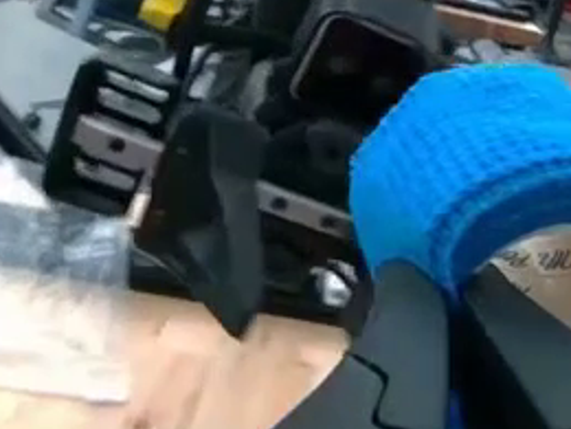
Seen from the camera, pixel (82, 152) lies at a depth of 26.2 cm.
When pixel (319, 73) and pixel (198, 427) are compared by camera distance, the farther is pixel (198, 427).
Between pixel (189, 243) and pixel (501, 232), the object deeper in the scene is pixel (189, 243).
